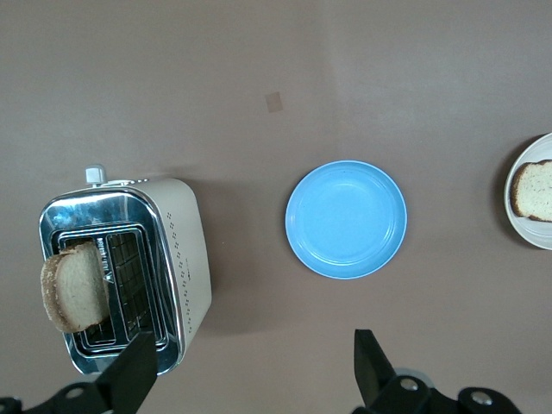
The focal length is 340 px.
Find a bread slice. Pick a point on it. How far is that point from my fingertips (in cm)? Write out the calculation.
Where the fingertips would meet: at (257, 337), depth ~ 16.4 cm
Bread slice: at (72, 278), depth ~ 37.8 cm
Ahead = object depth - fingertip depth = 37.8 - 16.4 = 21.4 cm
Right of the fingertips ~ -22.5 cm
Down from the fingertips ~ 1.5 cm
Distance = sqrt(ahead**2 + right**2 + down**2) = sqrt(21.4**2 + (-22.5)**2 + 1.5**2) = 31.1 cm
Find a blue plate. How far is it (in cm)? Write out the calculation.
Pixel: (346, 213)
Edge pixels: (285, 219), (406, 219)
Span in pixels = 406 - 285 = 121 px
Real span ~ 19.8 cm
Depth = focal length * real span / span in pixels = 340 * 19.8 / 121 = 55.6 cm
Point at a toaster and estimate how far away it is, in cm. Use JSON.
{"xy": [142, 223], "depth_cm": 39.1}
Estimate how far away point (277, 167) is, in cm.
55.8
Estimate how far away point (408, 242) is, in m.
0.57
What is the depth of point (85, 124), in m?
0.55
